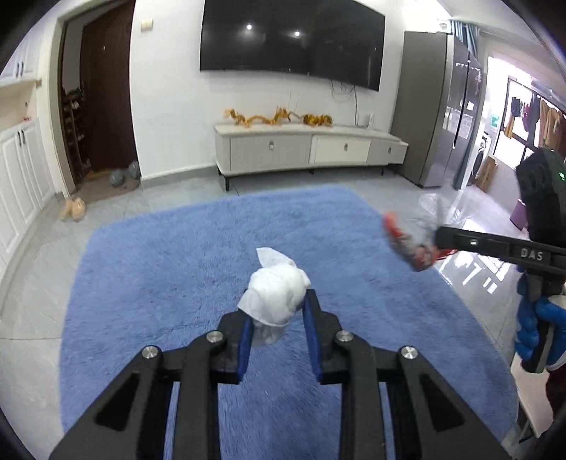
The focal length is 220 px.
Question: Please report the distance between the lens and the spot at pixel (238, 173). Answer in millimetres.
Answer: 1384 millimetres.

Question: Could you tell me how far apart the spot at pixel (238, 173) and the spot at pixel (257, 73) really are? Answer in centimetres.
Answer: 77.2 centimetres.

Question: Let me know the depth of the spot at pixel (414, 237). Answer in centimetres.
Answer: 15.8 centimetres.

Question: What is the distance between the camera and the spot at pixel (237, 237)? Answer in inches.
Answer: 13.3 inches.

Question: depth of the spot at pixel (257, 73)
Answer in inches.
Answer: 48.1 inches.

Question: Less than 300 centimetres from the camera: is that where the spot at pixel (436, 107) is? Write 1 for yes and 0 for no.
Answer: 1

